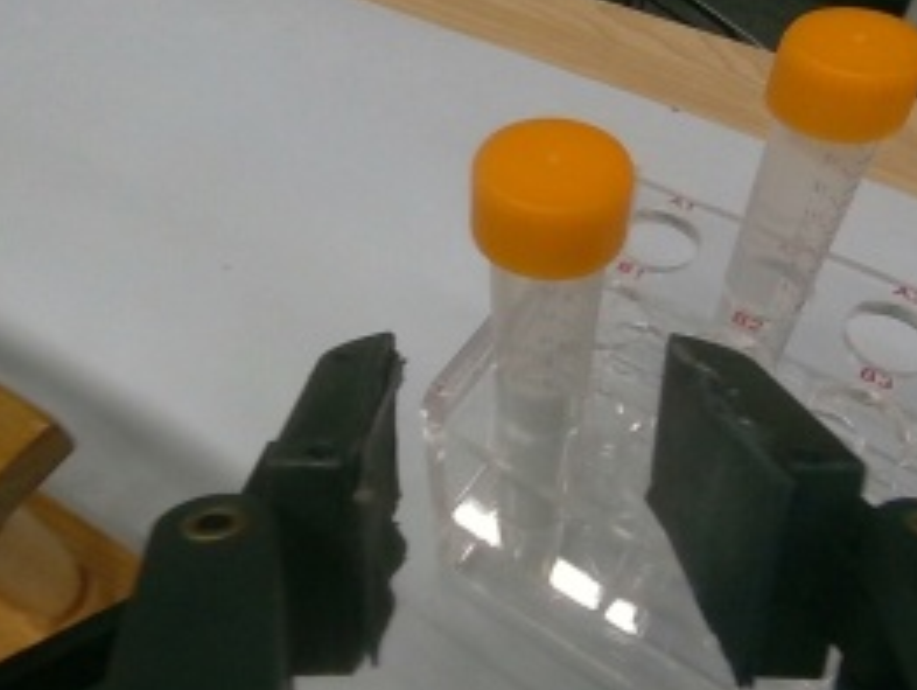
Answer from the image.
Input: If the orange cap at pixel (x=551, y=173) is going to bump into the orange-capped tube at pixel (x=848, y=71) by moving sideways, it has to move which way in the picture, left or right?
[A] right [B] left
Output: A
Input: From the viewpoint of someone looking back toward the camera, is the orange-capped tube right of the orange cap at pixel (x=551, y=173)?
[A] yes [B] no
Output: B
